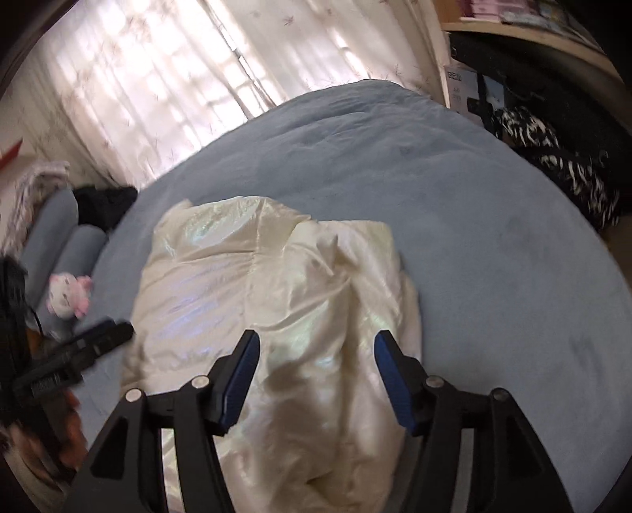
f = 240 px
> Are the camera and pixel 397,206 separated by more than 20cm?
Yes.
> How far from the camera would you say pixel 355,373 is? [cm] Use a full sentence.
In this image, the depth of pixel 355,373 is roughly 13.3cm.
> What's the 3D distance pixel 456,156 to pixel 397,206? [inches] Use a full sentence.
The 3D distance between pixel 456,156 and pixel 397,206 comes to 6.9in.
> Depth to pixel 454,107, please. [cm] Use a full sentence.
Pixel 454,107 sits 77.2cm from the camera.
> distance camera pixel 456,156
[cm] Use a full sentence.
From the lens, pixel 456,156 is about 33.5cm away.
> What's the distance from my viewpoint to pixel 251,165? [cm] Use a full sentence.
In this image, the depth of pixel 251,165 is roughly 56.4cm.
